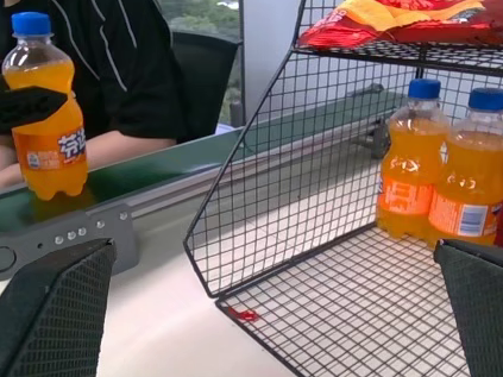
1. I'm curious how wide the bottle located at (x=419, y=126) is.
5.0 cm
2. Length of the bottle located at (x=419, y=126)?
Best guess, 15.3 cm.
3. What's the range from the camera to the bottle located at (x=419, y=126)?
That's 42.9 cm.
